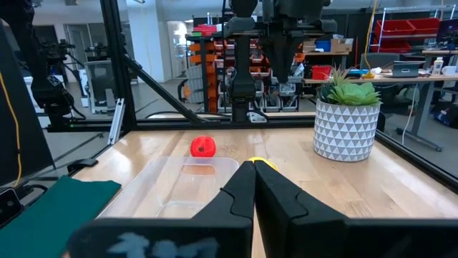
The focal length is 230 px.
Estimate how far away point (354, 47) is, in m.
3.91
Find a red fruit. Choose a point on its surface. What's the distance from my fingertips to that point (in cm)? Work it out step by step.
Where the fingertips would meet: pixel (252, 169), depth ≈ 10.9 cm
Red fruit: pixel (202, 144), depth ≈ 52.6 cm
Forward = object depth − fingertip depth = 52.6 − 10.9 = 41.7 cm
Right of the fingertips ≈ -7.2 cm
Down from the fingertips ≈ 1.4 cm
Distance = √(forward² + right² + down²) = √(41.7² + (-7.2)² + 1.4²) = 42.3 cm
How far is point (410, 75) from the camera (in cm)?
226.3
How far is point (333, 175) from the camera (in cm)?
45.7
